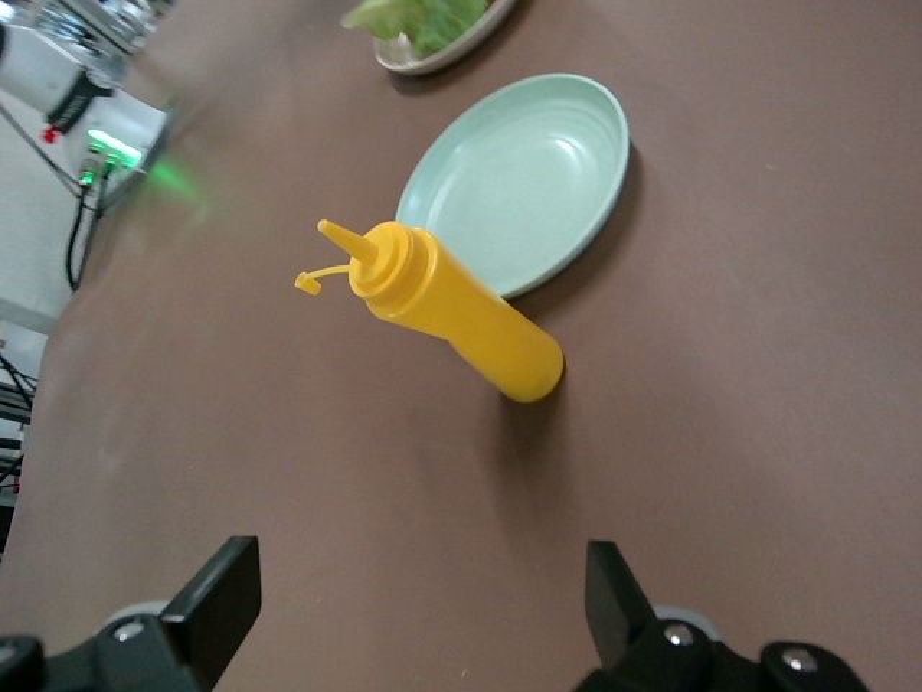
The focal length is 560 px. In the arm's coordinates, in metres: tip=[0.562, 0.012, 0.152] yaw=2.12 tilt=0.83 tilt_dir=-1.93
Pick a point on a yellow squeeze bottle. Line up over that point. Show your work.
Yellow squeeze bottle: pixel (411, 281)
Spot straight below the gripper: (618, 589)
Error right in the picture ≈ -0.022 m
Error up in the picture ≈ 0.115 m
Picture right, in the arm's axes = (cos(yaw), sin(yaw)) = (cos(2.12), sin(2.12)) = (-0.522, 0.853)
Picture up, in the arm's axes = (-sin(yaw), cos(yaw)) = (-0.853, -0.522)
Move = error right · picture right + error up · picture up = -0.022 · (-0.522, 0.853) + 0.115 · (-0.853, -0.522) = (-0.087, -0.079) m
Target = tip + move = (0.562, 0.012) + (-0.087, -0.079) = (0.475, -0.067) m
Distance to move = √((-0.087)² + (-0.079)²) = 0.118 m
Lined up to begin with (within 0.02 m)? 0.118 ≥ 0.02, so no
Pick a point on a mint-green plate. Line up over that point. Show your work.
Mint-green plate: pixel (516, 186)
Spot straight below the gripper: (618, 589)
Error right in the picture ≈ -0.033 m
Error up in the picture ≈ 0.287 m
Picture right, in the arm's axes = (cos(yaw), sin(yaw)) = (cos(2.12), sin(2.12)) = (-0.522, 0.853)
Picture up, in the arm's axes = (-sin(yaw), cos(yaw)) = (-0.853, -0.522)
Move = error right · picture right + error up · picture up = -0.033 · (-0.522, 0.853) + 0.287 · (-0.853, -0.522) = (-0.228, -0.178) m
Target = tip + move = (0.562, 0.012) + (-0.228, -0.178) = (0.334, -0.166) m
Distance to move = √((-0.228)² + (-0.178)²) = 0.289 m
Lined up to begin with (within 0.02 m)? 0.289 ≥ 0.02, so no
